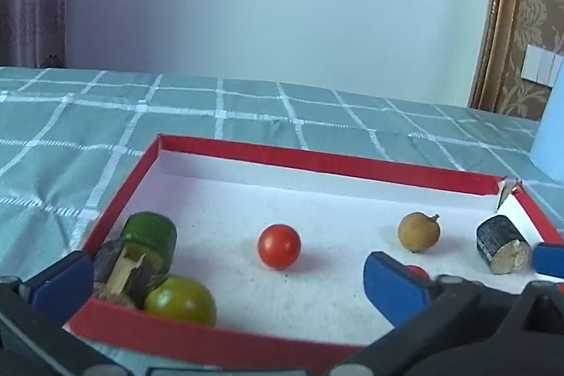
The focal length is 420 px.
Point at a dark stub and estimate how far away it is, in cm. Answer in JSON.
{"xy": [501, 253], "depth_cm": 23.9}
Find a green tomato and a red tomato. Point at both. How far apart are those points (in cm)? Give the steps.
Green tomato: pixel (182, 300), depth ≈ 17.7 cm
Red tomato: pixel (279, 246), depth ≈ 23.8 cm
Gap across the image ≈ 5.1 cm
Depth gap = 23.8 - 17.7 = 6.1 cm
Total distance = sqrt(gap across the image^2 + depth gap^2) = sqrt(5.1^2 + 6.1^2) = 8.0 cm
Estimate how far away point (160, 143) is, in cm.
33.3
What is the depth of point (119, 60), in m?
1.233
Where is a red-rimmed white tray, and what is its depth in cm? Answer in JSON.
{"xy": [298, 157], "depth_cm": 32.9}
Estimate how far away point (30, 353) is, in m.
0.066
